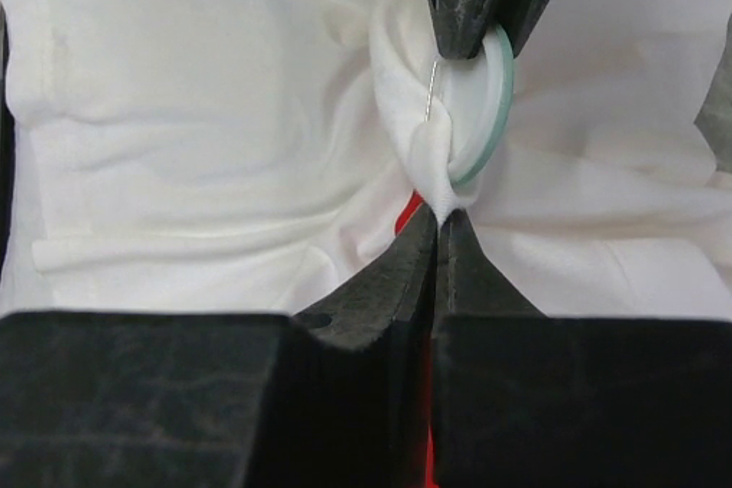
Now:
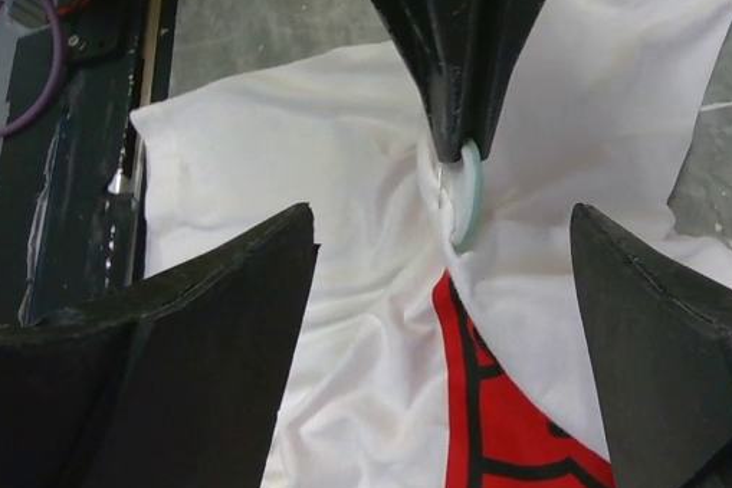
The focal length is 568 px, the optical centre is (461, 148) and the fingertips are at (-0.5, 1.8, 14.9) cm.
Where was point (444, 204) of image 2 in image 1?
[436, 115]
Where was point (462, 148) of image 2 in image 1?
[484, 39]
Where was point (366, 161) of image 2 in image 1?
[310, 49]
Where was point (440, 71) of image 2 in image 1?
out of view
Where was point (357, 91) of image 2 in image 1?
out of view
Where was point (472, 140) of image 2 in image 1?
[501, 27]
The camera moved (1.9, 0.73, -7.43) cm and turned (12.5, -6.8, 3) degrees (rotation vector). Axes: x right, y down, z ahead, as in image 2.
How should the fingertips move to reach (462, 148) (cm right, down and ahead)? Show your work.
In image 1: (484, 39)
Lens distortion: small
Without the rotation = (484, 39) rotated by (-12.5, 6.8, -3) degrees = (549, 161)
Parallax in x = 549 - 462 = 87 px
Pixels from centre = 549 - 461 = 88 px
Depth = (focal length * move right - pixels from centre * move ahead) / parallax = (568 * 1.9 - 88 * (-7.43)) / 87 = (1079.2 - (-653.84)) / 87 = 1733.04 / 87 = 19.9 cm
Right of the camera = (x - centre x) * depth / focal length = (462 - 461) * 19.9 / 568 = 0.0 cm
Down from the camera = (y - centre y) * depth / focal length = (148 - 148) * 19.9 / 568 = 0.0 cm
Offset = (right, down, depth) - fingertips = (0.0, 0.0, 19.9) - (-0.5, 1.8, 14.9) = (0.5, -1.8, 5.0) cm
Would the fingertips close on that exact spot? no
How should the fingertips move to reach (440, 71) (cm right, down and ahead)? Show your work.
In image 1: out of view, so can't triangulate
Estimated depth: about 18.6 cm
Right of the camera = (x - centre x) * depth / focal length = (440 - 461) * 18.6 / 568 = -0.7 cm
Down from the camera = (y - centre y) * depth / focal length = (71 - 148) * 18.6 / 568 = -2.5 cm
Offset = (right, down, depth) - fingertips = (-0.7, -2.5, 18.6) - (-0.5, 1.8, 14.9) = (-0.2, -4.3, 3.7) cm
Would the fingertips close on that exact spot? no
